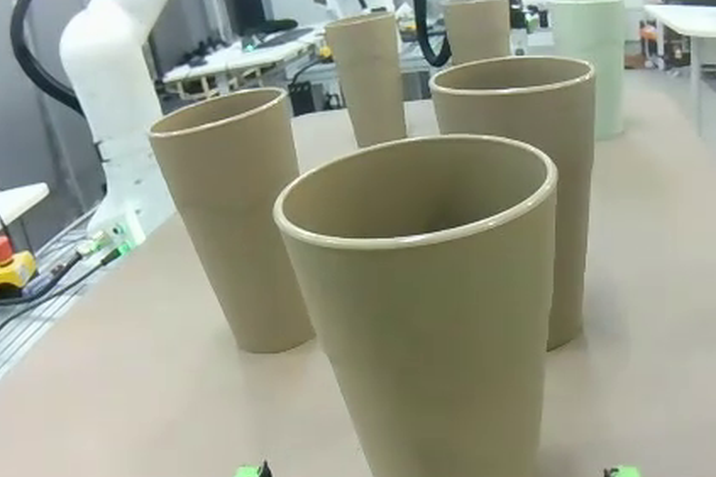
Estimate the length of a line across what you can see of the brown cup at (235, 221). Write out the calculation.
Real span ≈ 17.2 cm
Edge pixels: (215, 99), (257, 352)
Apparent span = sqrt((257 - 215)^2 + (352 - 99)^2) = 256 px
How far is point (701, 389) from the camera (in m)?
0.297
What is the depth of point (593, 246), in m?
0.448
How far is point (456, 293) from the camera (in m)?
0.160
